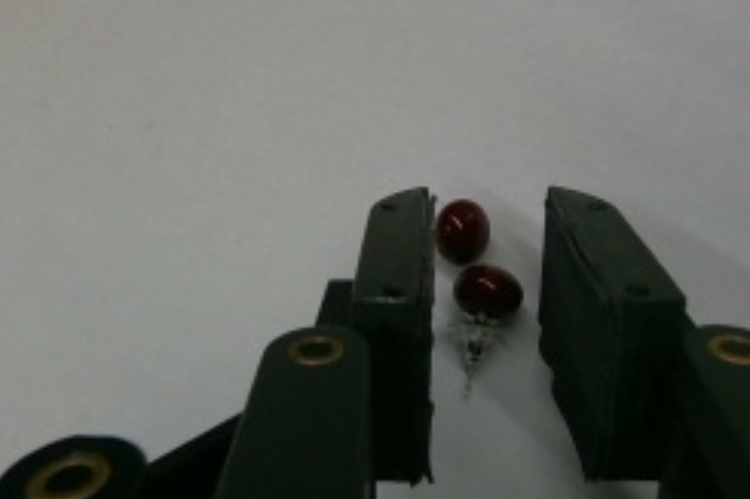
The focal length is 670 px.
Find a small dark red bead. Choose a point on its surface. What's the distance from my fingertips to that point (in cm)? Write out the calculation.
Where the fingertips would meet: at (483, 237), depth ≈ 11.2 cm
Small dark red bead: at (460, 221), depth ≈ 11.4 cm
Forward = object depth - fingertip depth = 11.4 - 11.2 = 0.2 cm
Right of the fingertips ≈ -0.4 cm
Down from the fingertips ≈ -0.3 cm
Total distance = sqrt(forward^2 + right^2 + down^2) = sqrt(0.2^2 + (-0.4)^2 + (-0.3)^2) = 0.5 cm
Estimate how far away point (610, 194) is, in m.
0.123
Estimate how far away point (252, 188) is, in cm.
13.3
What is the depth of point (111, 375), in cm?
11.8
